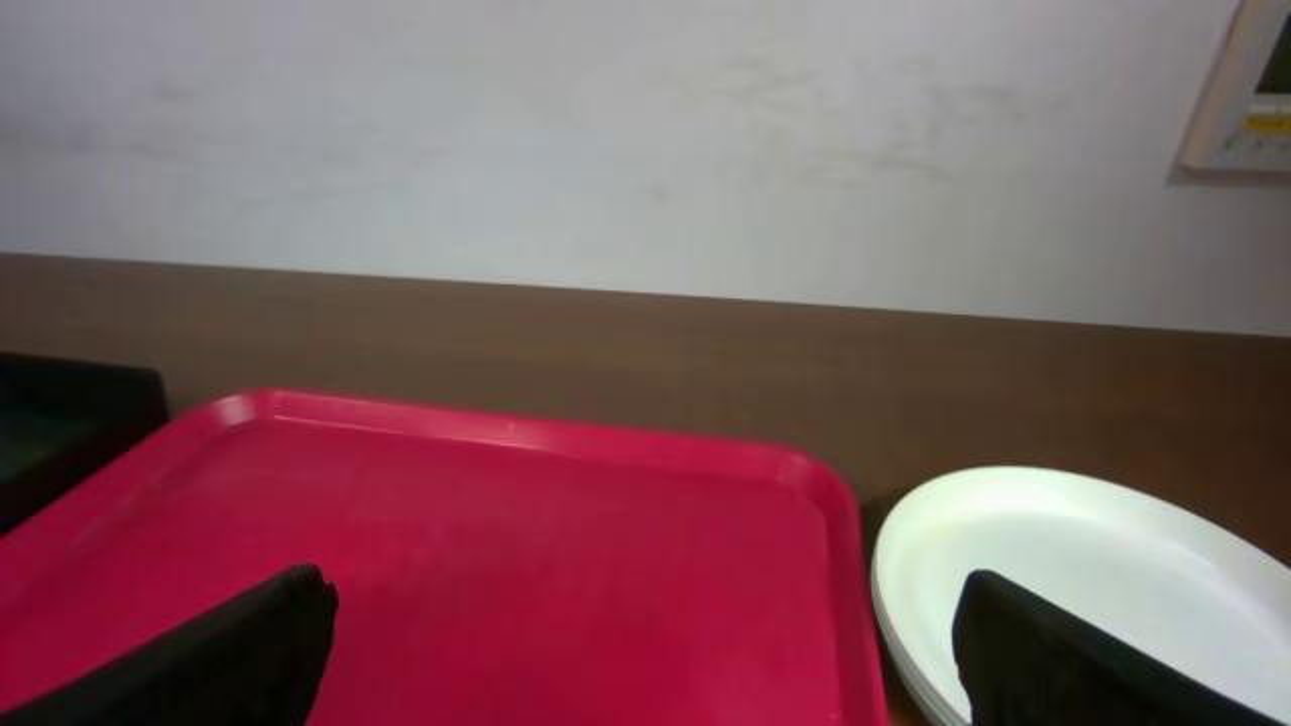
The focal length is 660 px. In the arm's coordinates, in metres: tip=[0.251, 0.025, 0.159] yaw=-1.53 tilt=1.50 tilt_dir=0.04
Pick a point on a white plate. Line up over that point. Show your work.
White plate: pixel (1126, 561)
Where the gripper would land: below the image
Offset right in the image: about 0.239 m
Offset up in the image: about 0.167 m
Image right, in the arm's axes = (cos(yaw), sin(yaw)) = (cos(-1.53), sin(-1.53)) = (0.041, -0.999)
Image up, in the arm's axes = (-sin(yaw), cos(yaw)) = (0.999, 0.041)
Move = offset right * image right + offset up * image up = 0.239 * (0.041, -0.999) + 0.167 * (0.999, 0.041) = (0.177, -0.232) m
Target = tip + move = (0.251, 0.025) + (0.177, -0.232) = (0.428, -0.207) m
Length of the move = sqrt(0.177^2 + (-0.232)^2) = 0.292 m
Lined up before the move (within 0.02 m)? 0.292 >= 0.02, so no
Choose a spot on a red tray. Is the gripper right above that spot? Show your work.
Red tray: pixel (598, 575)
Where the gripper would land: below the image
Offset right in the image: about -0.020 m
Offset up in the image: about 0.162 m
Image right, in the arm's axes = (cos(yaw), sin(yaw)) = (cos(-1.53), sin(-1.53)) = (0.041, -0.999)
Image up, in the arm's axes = (-sin(yaw), cos(yaw)) = (0.999, 0.041)
Move = offset right * image right + offset up * image up = -0.020 * (0.041, -0.999) + 0.162 * (0.999, 0.041) = (0.161, 0.027) m
Target = tip + move = (0.251, 0.025) + (0.161, 0.027) = (0.412, 0.052) m
Length of the move = sqrt(0.161^2 + 0.027^2) = 0.163 m
Lined up (within 0.02 m)? 0.163 >= 0.02, so no
